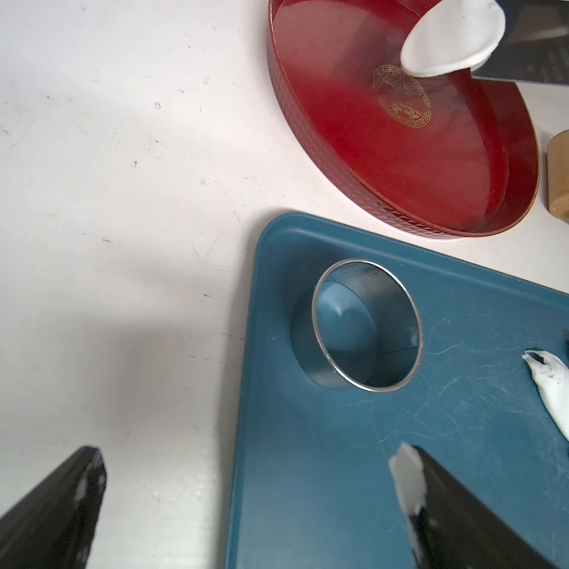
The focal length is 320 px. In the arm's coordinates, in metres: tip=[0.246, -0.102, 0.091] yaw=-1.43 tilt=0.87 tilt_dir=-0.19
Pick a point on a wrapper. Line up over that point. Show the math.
Wrapper: pixel (449, 41)
Going straight down, the gripper lands at: (197, 432)
Error right in the image: about 0.136 m
Error up in the image: about 0.221 m
Image right, in the arm's axes = (cos(yaw), sin(yaw)) = (cos(-1.43), sin(-1.43)) = (0.140, -0.990)
Image up, in the arm's axes = (-sin(yaw), cos(yaw)) = (0.990, 0.140)
Move = error right * image right + error up * image up = 0.136 * (0.140, -0.990) + 0.221 * (0.990, 0.140) = (0.238, -0.104) m
Target = tip + move = (0.246, -0.102) + (0.238, -0.104) = (0.484, -0.206) m
Distance to move = sqrt(0.238^2 + (-0.104)^2) = 0.260 m
Lined up to begin with (within 0.02 m)? 0.260 >= 0.02, so no
